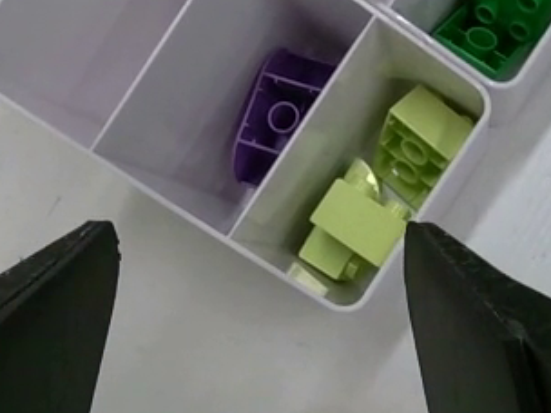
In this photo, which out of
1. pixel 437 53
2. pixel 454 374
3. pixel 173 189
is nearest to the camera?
pixel 454 374

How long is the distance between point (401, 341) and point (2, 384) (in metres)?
0.240

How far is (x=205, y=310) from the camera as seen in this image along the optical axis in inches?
13.36

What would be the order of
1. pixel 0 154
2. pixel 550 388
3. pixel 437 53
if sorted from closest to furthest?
pixel 550 388 → pixel 437 53 → pixel 0 154

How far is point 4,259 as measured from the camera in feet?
1.226

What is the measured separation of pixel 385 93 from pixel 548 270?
0.336 ft

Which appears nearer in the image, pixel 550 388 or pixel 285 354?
pixel 550 388

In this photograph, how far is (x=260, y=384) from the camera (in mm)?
328

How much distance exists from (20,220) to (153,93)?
163mm

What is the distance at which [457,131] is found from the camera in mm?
271

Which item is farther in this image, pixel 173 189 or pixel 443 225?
pixel 443 225

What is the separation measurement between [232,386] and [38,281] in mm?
234

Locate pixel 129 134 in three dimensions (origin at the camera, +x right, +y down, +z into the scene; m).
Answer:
(-0.051, -0.025, 0.248)

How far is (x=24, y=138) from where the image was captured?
0.379m

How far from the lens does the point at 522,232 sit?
11.93 inches

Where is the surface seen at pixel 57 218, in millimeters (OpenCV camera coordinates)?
(-112, 6, 368)

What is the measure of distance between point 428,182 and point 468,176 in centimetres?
2.8

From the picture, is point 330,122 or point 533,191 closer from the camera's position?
point 330,122

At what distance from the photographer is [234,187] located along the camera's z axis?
13.07 inches

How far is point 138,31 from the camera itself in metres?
0.292

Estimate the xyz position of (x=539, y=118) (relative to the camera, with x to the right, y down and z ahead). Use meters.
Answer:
(0.115, -0.038, 0.306)

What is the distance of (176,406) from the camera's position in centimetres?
33.8

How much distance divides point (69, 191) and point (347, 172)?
15.6 cm
